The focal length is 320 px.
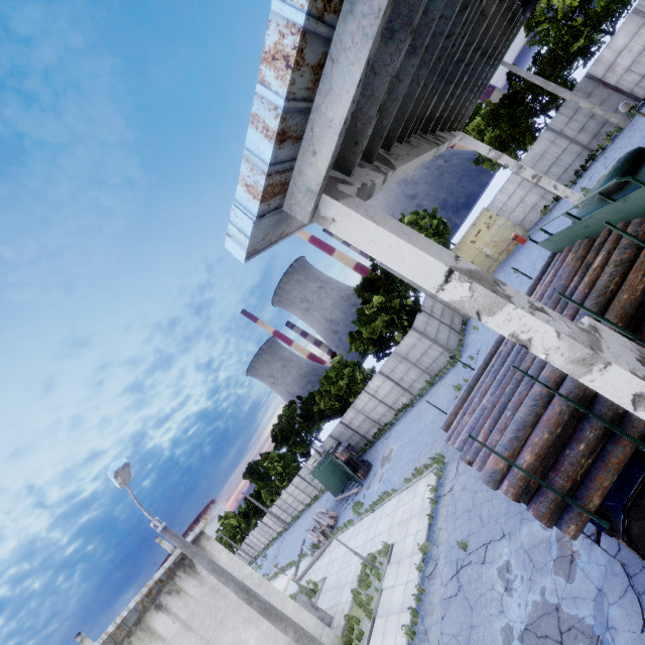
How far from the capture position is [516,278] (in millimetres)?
21516

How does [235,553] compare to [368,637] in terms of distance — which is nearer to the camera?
[368,637]

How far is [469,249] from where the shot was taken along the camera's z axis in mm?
27656

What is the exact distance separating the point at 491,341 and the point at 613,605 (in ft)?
47.5

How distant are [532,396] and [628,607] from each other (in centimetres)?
421

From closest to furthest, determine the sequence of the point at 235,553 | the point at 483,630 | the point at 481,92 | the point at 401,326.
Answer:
the point at 483,630, the point at 481,92, the point at 401,326, the point at 235,553

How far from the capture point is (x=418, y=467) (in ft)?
59.2

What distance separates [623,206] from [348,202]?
6.30 m

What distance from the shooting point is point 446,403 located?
19.8 m

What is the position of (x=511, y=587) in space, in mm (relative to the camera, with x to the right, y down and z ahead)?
(4852, 6793, 8281)

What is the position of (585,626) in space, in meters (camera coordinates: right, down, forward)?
(5.13, 5.94, 6.30)

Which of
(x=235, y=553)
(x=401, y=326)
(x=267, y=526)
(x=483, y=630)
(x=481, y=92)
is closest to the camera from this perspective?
(x=483, y=630)

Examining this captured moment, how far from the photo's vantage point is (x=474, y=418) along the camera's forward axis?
725 centimetres

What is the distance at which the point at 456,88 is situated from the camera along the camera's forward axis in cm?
891

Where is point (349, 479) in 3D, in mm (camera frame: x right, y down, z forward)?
(2544, 14927, 30719)

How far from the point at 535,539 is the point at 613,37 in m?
26.8

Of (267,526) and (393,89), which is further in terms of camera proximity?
(267,526)

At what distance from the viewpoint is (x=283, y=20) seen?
199 cm

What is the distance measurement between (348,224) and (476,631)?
36.7 feet

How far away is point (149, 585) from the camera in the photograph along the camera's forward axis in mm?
12336

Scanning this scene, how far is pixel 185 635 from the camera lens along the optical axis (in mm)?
12180

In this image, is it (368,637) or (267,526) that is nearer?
(368,637)

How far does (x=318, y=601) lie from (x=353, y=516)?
5.35 m
